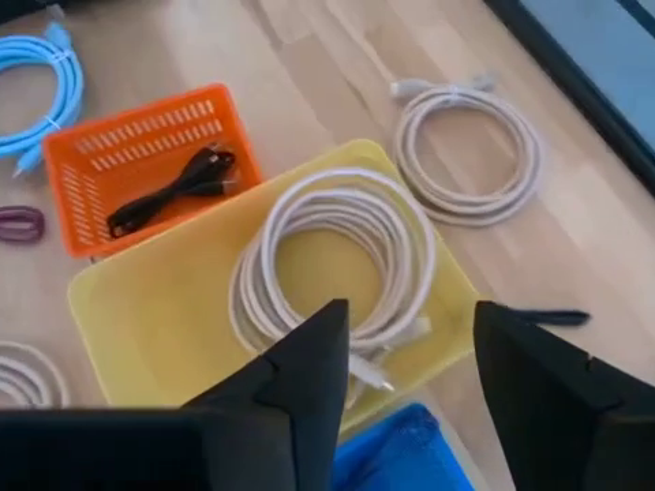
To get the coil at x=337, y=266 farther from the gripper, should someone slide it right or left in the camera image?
left
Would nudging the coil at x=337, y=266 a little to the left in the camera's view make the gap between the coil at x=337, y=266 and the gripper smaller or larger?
larger
